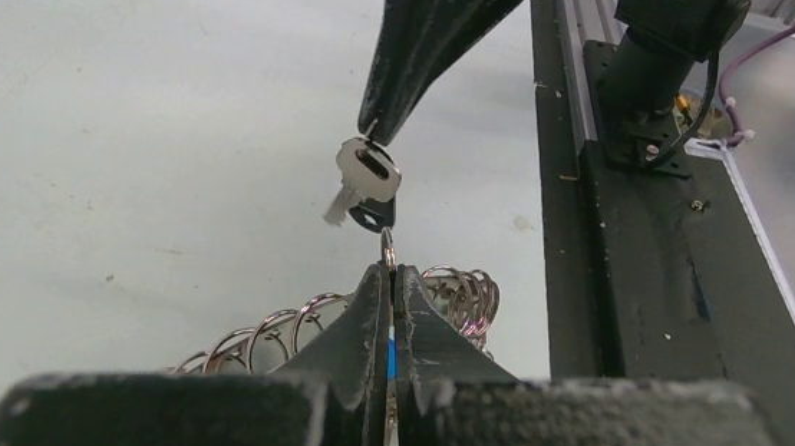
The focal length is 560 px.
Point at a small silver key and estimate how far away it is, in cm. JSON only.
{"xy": [372, 177], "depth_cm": 20.0}
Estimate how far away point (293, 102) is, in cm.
45.0
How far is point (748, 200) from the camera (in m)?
0.436
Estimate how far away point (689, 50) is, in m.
0.420
